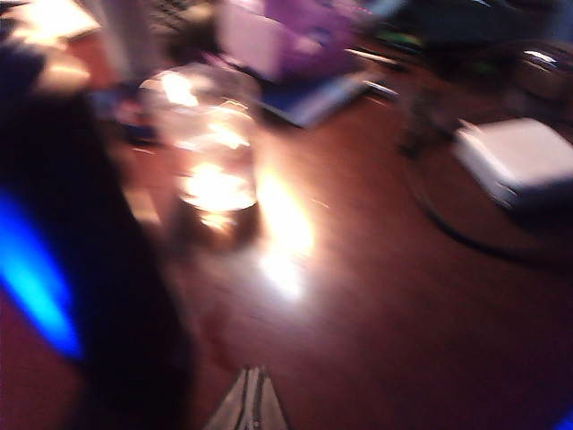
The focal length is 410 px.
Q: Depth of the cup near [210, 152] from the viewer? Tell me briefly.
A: Roughly 30.6 centimetres from the viewpoint.
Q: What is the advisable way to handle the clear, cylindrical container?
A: Grip it gently by its sides.
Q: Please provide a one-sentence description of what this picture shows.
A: The picture is a blurred view of a reddish-brown tabletop holding a clear, glass-like container that reflects bright light, a white box-shaped object, a dark cable, a dark object with a blue glow, and assorted clutter, with a gripper tip at the bottom edge.
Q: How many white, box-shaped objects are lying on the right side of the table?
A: There is one white, box-shaped object on the right side of the table.
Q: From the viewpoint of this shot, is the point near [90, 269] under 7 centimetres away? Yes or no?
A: no
